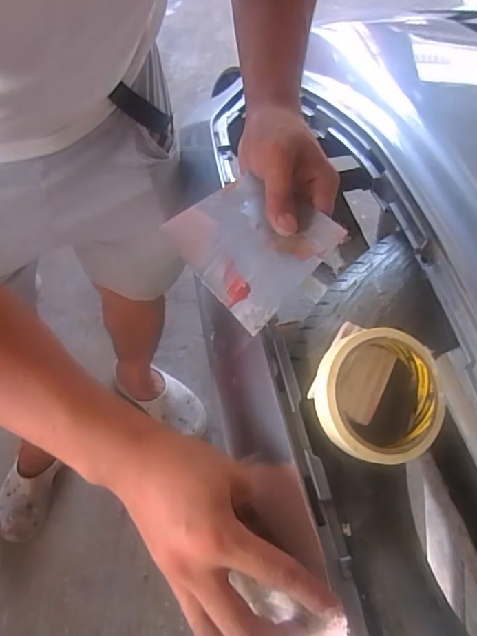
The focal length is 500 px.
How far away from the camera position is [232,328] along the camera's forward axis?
427mm

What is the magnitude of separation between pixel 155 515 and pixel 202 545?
0.120ft

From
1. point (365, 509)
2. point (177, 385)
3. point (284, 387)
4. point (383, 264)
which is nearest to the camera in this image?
point (365, 509)

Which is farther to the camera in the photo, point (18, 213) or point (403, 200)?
point (18, 213)

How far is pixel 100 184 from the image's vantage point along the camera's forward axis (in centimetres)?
55.6

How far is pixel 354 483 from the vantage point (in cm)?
35.4

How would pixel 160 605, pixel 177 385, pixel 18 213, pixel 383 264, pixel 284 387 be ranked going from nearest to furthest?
pixel 284 387 → pixel 383 264 → pixel 18 213 → pixel 160 605 → pixel 177 385

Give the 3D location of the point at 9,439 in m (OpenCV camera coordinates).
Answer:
(-0.549, 0.292, 1.165)

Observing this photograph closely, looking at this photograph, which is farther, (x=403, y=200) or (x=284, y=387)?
(x=403, y=200)

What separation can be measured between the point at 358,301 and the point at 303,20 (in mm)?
227

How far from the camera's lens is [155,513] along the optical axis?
30.0 centimetres

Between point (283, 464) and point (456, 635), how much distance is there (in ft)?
0.53

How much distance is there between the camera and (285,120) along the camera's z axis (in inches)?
15.30

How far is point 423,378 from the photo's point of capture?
377 millimetres

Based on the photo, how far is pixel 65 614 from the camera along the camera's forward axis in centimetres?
103.6

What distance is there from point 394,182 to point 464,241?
0.09 meters

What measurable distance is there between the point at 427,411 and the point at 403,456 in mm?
44

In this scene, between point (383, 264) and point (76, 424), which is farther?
point (383, 264)

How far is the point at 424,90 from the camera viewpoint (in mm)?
511

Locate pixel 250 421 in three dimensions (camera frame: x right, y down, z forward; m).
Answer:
(0.009, 0.081, 0.384)

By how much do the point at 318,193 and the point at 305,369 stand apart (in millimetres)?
136

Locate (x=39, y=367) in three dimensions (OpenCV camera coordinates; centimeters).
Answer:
(-12.9, 3.2, 31.8)

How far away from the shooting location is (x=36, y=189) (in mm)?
527
